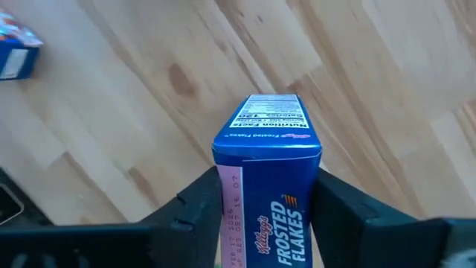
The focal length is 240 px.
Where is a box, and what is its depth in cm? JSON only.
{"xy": [266, 148], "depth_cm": 8.4}
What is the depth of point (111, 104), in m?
0.233
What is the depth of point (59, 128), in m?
0.252
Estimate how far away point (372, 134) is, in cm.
20.1
